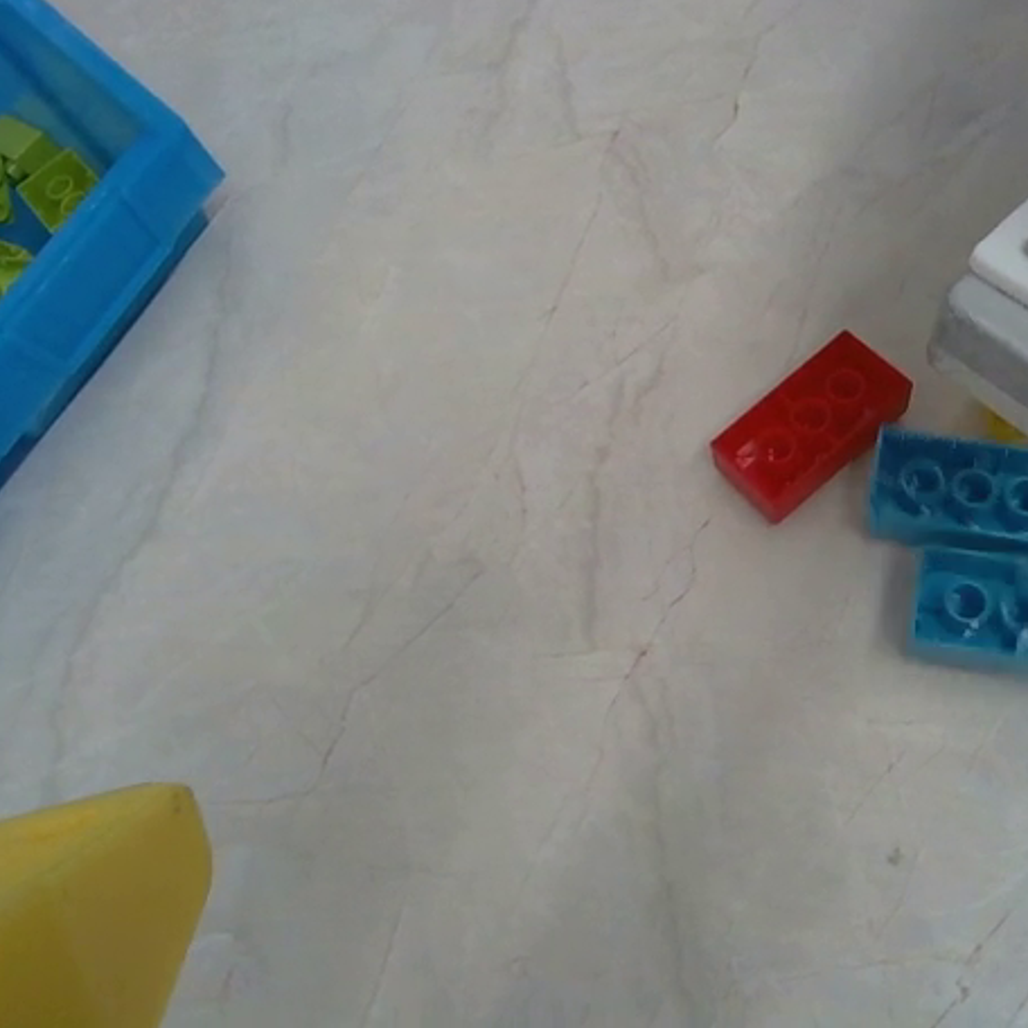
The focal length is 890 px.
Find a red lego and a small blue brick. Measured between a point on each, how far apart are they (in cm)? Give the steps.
Red lego: at (792, 442), depth ~ 29.4 cm
Small blue brick: at (941, 492), depth ~ 28.1 cm
Gap across the image ~ 4.8 cm
Depth gap = 29.4 - 28.1 = 1.3 cm
Total distance = sqrt(gap across the image**2 + depth gap**2) = sqrt(4.8**2 + 1.3**2) = 5.0 cm
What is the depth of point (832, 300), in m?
0.34
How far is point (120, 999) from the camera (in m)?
0.08
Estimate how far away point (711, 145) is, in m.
0.38
